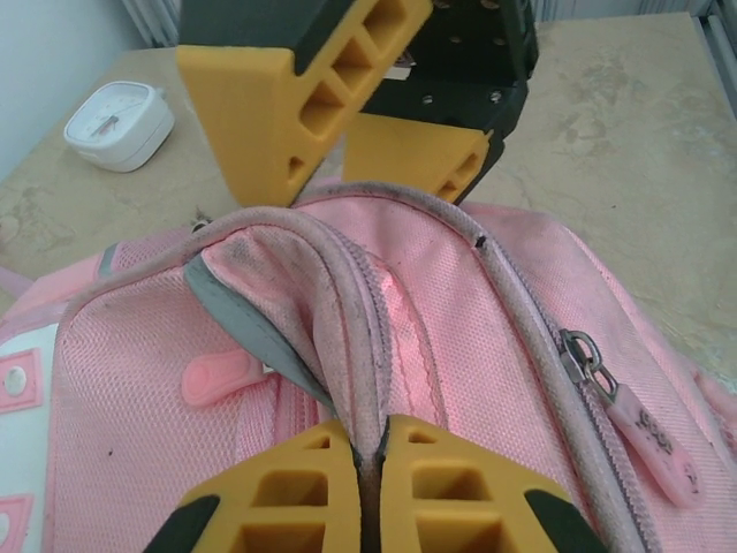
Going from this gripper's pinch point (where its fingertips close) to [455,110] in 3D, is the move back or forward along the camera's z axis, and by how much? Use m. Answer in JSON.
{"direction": "forward", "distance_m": 0.066}

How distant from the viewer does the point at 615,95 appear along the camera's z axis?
0.399m

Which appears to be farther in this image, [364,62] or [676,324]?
[676,324]

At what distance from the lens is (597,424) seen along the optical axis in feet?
0.306

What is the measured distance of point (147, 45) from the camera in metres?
0.687

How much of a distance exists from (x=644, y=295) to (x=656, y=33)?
32.2cm

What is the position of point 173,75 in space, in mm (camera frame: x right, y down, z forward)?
(-243, -252, 567)

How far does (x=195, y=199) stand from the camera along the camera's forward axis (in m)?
0.412

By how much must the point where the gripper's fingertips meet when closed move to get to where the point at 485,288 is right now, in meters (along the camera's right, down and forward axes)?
(0.029, -0.031, 0.016)

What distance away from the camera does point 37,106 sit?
57.1cm

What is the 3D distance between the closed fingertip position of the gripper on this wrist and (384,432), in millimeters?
15

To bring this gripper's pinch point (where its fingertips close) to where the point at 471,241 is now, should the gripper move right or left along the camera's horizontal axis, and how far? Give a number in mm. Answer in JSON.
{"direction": "right", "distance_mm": 27}

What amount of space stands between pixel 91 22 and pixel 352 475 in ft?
2.583

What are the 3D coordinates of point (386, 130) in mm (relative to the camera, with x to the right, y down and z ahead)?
(9, -54, 169)

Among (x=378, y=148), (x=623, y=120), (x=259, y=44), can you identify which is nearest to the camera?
(x=259, y=44)

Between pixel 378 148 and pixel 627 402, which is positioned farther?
pixel 378 148

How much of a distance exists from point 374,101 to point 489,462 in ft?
0.472

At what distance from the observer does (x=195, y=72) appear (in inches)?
3.85

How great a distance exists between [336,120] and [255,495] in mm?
78

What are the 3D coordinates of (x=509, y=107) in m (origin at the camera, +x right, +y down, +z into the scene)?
(0.050, -0.057, 0.154)

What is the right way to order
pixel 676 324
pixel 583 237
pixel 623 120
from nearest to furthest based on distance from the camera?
pixel 676 324 → pixel 583 237 → pixel 623 120

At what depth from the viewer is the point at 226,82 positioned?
94mm

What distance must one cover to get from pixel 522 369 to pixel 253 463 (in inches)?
2.37

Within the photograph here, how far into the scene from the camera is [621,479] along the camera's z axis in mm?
90

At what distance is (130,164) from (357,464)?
0.465 metres

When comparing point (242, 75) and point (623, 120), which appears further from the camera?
point (623, 120)

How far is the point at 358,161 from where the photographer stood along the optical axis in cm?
17.0
